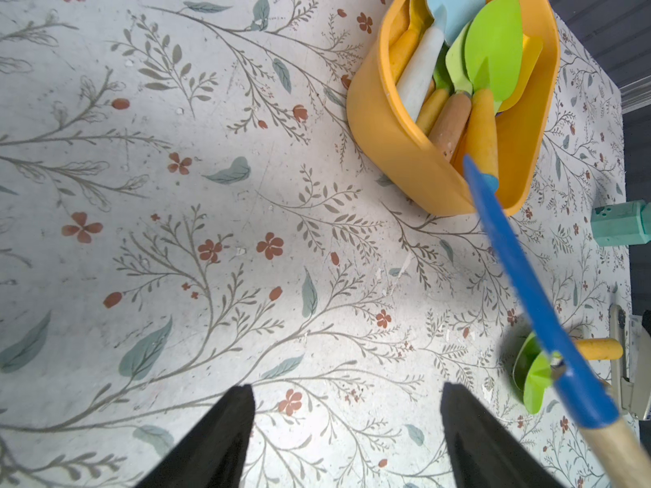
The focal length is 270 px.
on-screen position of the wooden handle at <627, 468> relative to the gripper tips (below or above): below
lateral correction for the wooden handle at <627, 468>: right
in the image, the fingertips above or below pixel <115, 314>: below
